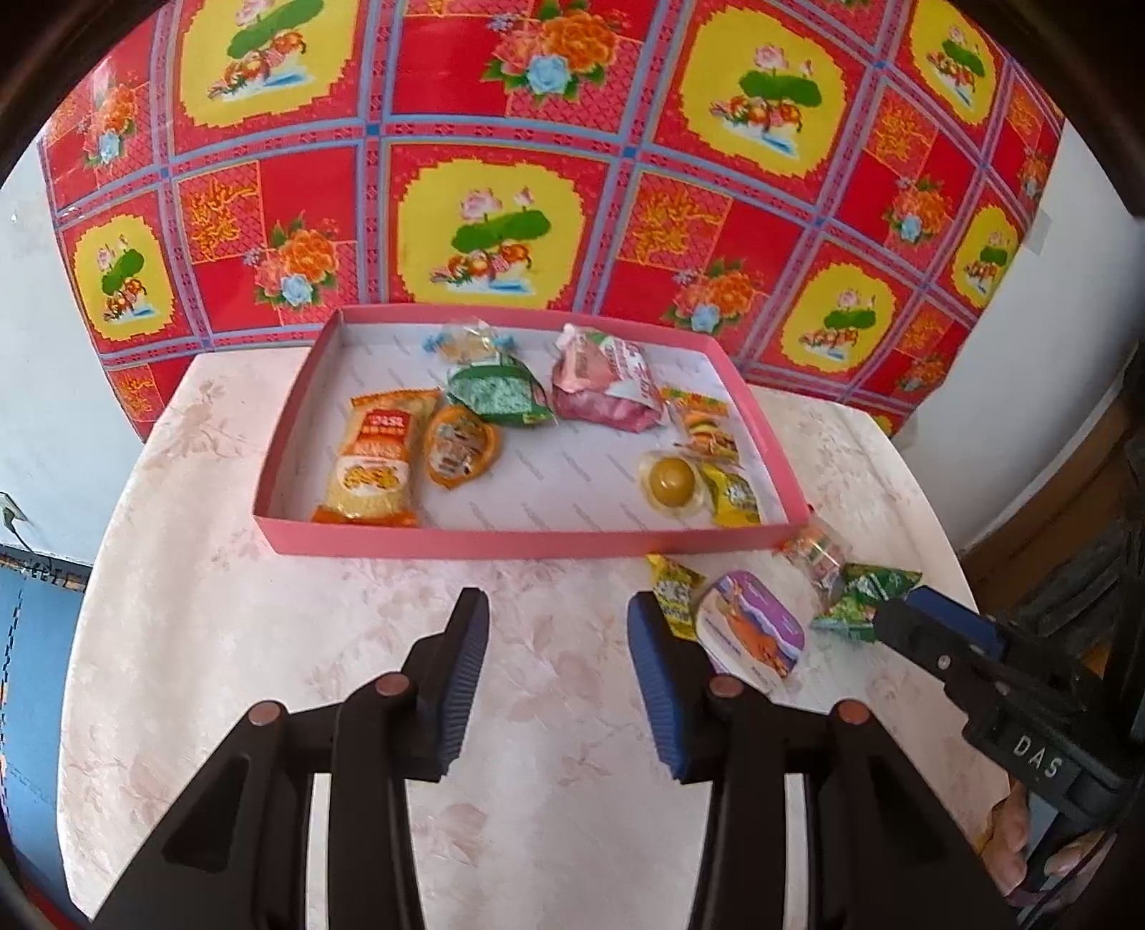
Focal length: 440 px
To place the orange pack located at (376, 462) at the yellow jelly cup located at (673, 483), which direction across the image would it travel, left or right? right
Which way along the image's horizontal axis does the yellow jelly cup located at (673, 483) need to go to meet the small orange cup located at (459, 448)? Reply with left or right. left
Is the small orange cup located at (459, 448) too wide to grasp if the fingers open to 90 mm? nope
